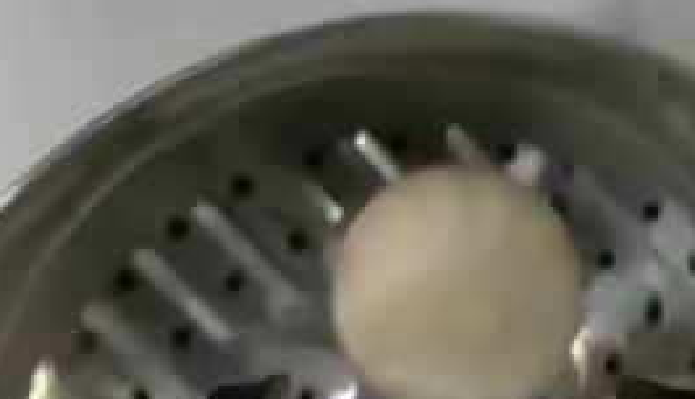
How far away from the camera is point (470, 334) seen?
236 millimetres

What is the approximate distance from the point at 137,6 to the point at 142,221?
6.87 inches

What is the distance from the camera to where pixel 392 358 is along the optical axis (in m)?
0.241

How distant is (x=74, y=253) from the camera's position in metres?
0.262

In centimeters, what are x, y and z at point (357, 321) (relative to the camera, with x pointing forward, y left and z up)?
(24.6, -0.3, -3.5)

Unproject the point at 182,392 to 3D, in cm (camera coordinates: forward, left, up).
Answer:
(27.2, 5.1, -6.0)

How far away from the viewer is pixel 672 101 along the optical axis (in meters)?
0.223

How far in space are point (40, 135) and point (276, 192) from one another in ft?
0.593

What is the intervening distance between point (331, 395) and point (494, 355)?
0.064m

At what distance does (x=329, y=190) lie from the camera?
277mm

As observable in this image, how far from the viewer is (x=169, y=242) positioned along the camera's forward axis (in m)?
0.271

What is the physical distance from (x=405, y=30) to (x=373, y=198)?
0.240 feet

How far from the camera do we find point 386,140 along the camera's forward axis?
27.7 cm

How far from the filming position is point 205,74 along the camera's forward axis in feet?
0.673

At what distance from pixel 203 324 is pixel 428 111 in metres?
0.098

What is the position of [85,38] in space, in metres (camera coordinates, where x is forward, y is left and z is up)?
(0.407, 0.120, 0.075)

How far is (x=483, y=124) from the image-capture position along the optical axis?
27.6 centimetres
